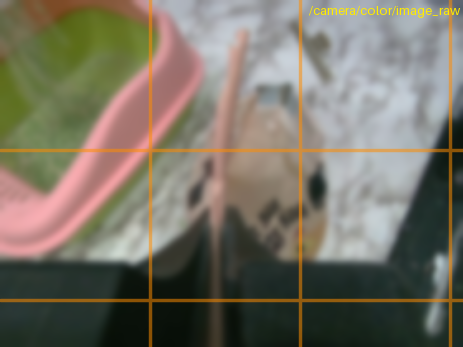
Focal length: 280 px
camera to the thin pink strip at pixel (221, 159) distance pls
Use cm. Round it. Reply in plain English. In this image, the depth of the thin pink strip at pixel (221, 159) is roughly 13 centimeters.
